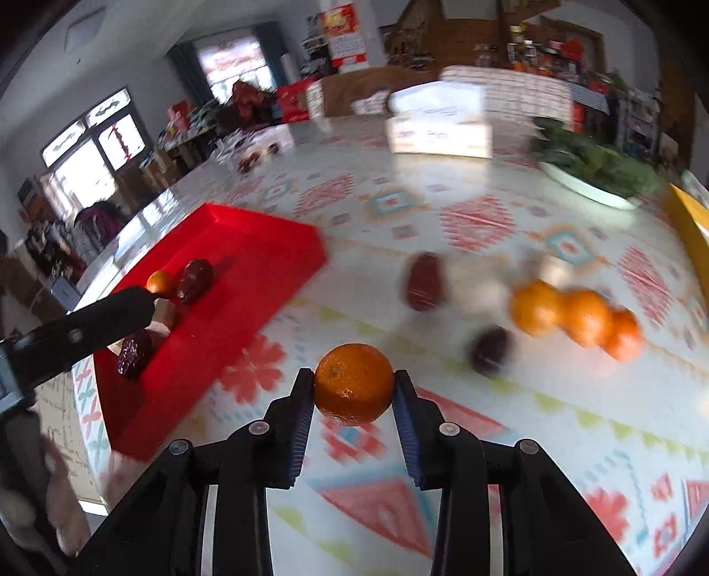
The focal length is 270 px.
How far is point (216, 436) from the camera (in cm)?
15.1
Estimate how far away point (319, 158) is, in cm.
41.5
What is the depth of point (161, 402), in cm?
15.3
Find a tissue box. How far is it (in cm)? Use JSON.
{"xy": [410, 137], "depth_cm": 32.1}
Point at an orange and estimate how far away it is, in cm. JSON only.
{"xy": [355, 376], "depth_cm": 10.2}
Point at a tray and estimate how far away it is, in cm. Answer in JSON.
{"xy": [262, 257], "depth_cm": 25.5}
